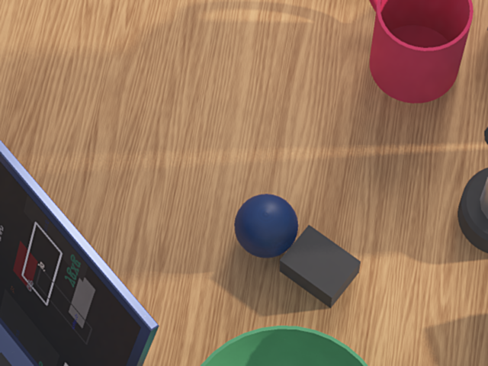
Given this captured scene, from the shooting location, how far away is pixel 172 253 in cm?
123.8

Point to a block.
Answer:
(319, 266)

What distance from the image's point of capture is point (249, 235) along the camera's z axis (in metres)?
1.194

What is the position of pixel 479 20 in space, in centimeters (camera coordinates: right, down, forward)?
(22.7, -15.6, 132.8)

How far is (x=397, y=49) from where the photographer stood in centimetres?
121.5

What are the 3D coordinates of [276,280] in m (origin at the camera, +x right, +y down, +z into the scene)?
(0.029, 0.086, 1.227)

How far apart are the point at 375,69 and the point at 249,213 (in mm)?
198

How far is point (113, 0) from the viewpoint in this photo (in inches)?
52.93

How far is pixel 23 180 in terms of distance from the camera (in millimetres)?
1054

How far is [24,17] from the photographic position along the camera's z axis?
52.70 inches

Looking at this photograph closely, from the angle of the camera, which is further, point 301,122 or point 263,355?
point 301,122

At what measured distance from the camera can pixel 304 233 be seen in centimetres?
121.3

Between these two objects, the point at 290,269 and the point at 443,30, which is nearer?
the point at 290,269

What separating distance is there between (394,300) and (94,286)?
0.998 ft

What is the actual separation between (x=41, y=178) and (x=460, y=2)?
0.415 meters

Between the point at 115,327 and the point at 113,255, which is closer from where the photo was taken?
the point at 115,327

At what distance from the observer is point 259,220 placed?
118.9 centimetres

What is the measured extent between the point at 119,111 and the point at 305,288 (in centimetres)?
24.7
